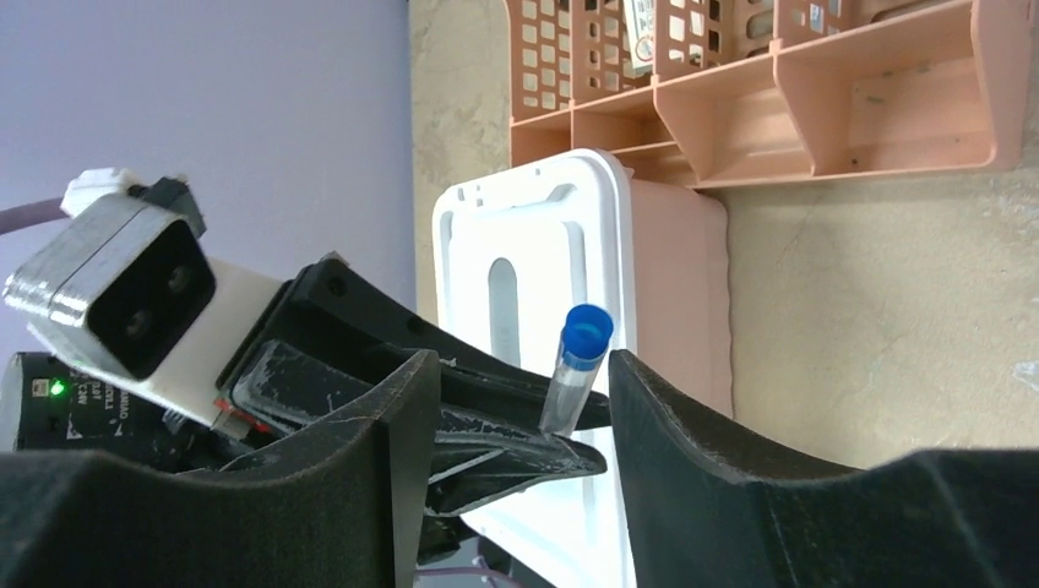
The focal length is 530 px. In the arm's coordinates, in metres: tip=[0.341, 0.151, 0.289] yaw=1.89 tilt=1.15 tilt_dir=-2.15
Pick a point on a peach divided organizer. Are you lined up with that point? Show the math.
Peach divided organizer: at (799, 91)
Going straight down, the gripper lands at: (908, 301)
Offset right in the picture ≈ -0.032 m
Offset up in the picture ≈ 0.115 m
Picture right, in the arm's axes = (cos(yaw), sin(yaw)) = (cos(1.89), sin(1.89)) = (-0.314, 0.949)
Picture up, in the arm's axes = (-sin(yaw), cos(yaw)) = (-0.949, -0.314)
Move = offset right · picture right + offset up · picture up = -0.032 · (-0.314, 0.949) + 0.115 · (-0.949, -0.314) = (-0.099, -0.066) m
Goal = tip + move = (0.341, 0.151) + (-0.099, -0.066) = (0.242, 0.085) m
Length of the move = √((-0.099)² + (-0.066)²) = 0.119 m
Lined up (within 0.02 m)? 0.119 ≥ 0.02, so no
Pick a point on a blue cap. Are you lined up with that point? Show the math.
Blue cap: at (589, 324)
Going straight down, the gripper lands at: (908, 301)
Offset right in the picture ≈ 0.017 m (as if seen from straight overhead; perspective puts the point's pixel left of the landing spot)
Offset up in the picture ≈ 0.011 m (as if seen from straight overhead; perspective puts the point's pixel below the landing spot)
Picture right, in the arm's axes = (cos(yaw), sin(yaw)) = (cos(1.89), sin(1.89)) = (-0.314, 0.949)
Picture up, in the arm's axes = (-sin(yaw), cos(yaw)) = (-0.949, -0.314)
Move = offset right · picture right + offset up · picture up = 0.017 · (-0.314, 0.949) + 0.011 · (-0.949, -0.314) = (-0.016, 0.013) m
Goal = tip + move = (0.341, 0.151) + (-0.016, 0.013) = (0.325, 0.164) m
Length of the move = √((-0.016)² + 0.013²) = 0.021 m
Lined up (within 0.02 m)? 0.021 ≥ 0.02, so no
